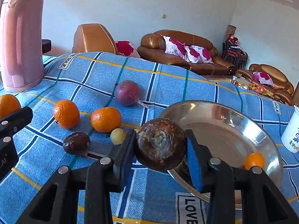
what depth is the round fruit @ (127, 93) at
1) 0.38 m
2) 0.55 m
3) 0.19 m
4) 0.27 m
4)
In this image, is the round fruit @ (127, 93) narrower than 0.04 m?
1) No
2) Yes
1)
Depth estimate for the pan @ (268, 141), please.
1) 0.21 m
2) 0.11 m
1)
